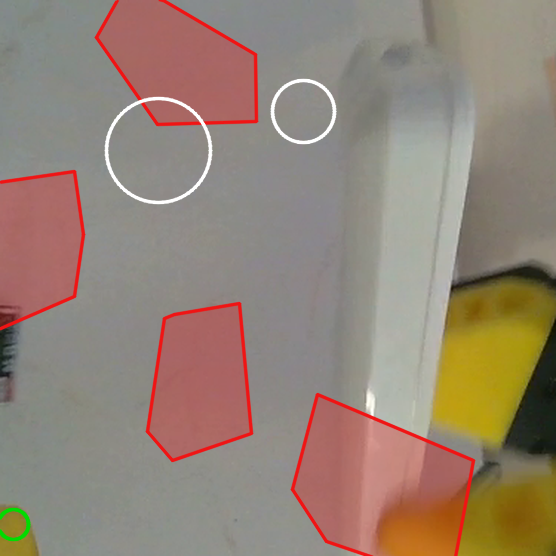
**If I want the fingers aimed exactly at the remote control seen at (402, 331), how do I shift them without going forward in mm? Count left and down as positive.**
-13, -28

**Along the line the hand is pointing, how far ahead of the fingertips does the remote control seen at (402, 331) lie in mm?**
17

